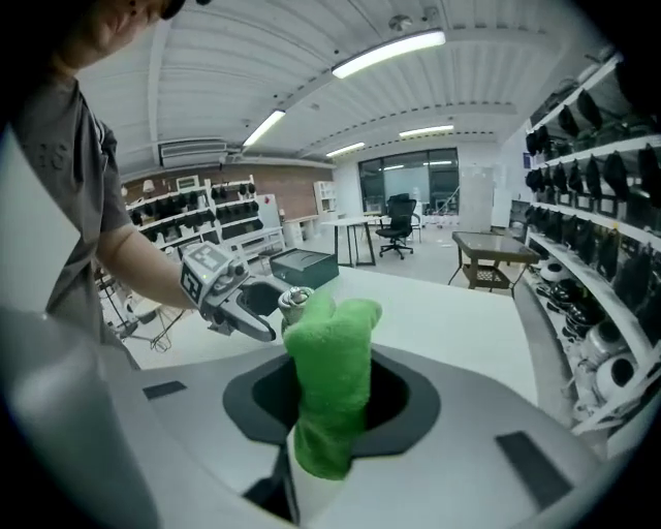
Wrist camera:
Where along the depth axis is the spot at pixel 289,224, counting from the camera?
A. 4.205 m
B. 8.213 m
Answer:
A. 4.205 m
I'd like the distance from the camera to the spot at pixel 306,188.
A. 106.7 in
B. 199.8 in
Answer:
B. 199.8 in
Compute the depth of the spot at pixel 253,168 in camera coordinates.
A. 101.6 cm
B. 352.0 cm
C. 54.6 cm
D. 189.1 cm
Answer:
B. 352.0 cm
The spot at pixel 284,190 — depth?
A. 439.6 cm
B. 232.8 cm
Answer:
A. 439.6 cm
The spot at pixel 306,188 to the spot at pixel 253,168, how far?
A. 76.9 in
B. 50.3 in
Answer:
A. 76.9 in
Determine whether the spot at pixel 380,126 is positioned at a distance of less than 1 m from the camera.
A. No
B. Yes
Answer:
A. No
